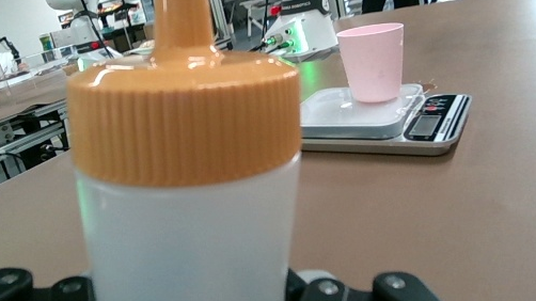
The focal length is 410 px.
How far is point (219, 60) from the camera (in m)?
0.09
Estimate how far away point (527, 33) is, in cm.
78.5
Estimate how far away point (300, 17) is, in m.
1.03
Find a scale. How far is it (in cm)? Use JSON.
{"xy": [413, 124], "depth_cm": 44.3}
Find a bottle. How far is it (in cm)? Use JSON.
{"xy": [185, 193], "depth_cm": 7.7}
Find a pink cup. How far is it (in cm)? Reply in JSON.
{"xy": [371, 48], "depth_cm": 45.8}
